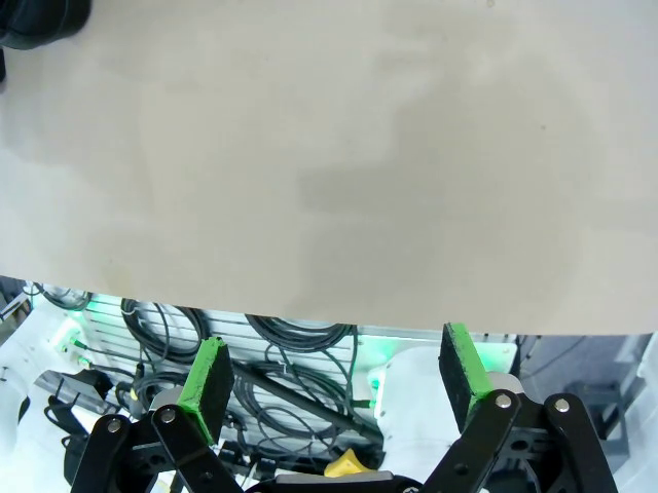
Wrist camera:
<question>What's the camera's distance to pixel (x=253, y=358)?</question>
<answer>0.619 metres.</answer>
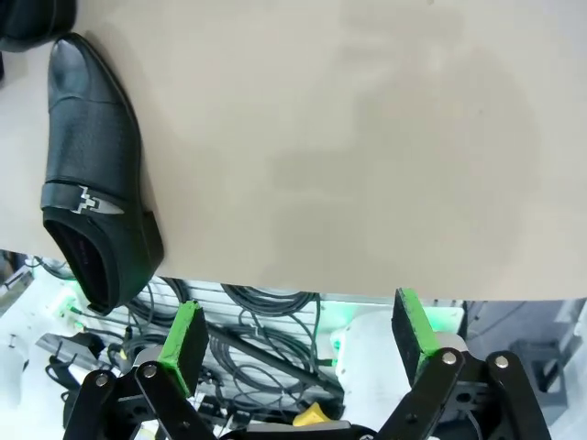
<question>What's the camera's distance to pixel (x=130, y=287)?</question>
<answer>0.300 metres.</answer>
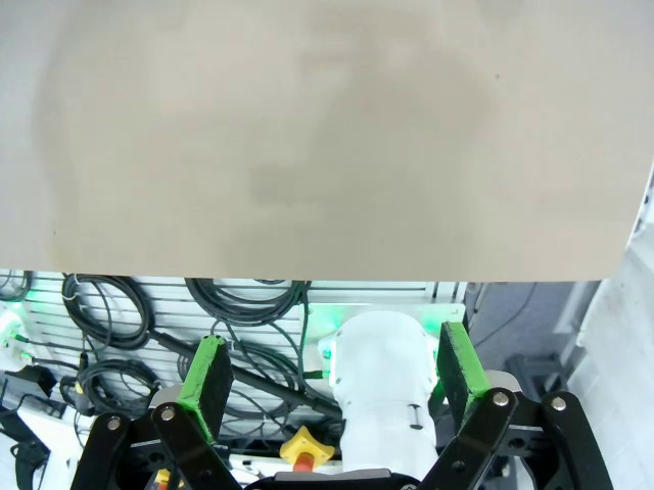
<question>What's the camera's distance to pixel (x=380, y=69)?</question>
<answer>0.231 metres.</answer>
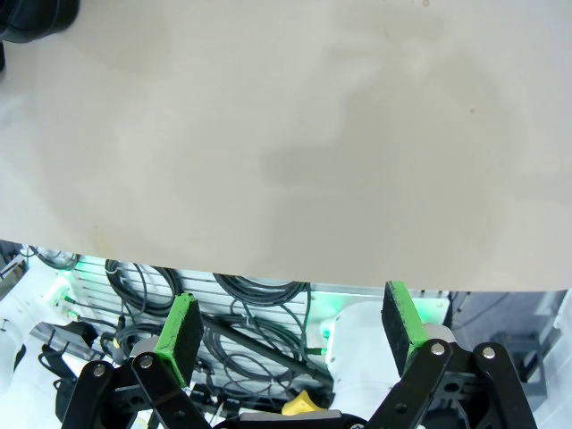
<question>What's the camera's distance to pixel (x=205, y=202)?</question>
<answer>0.309 metres.</answer>
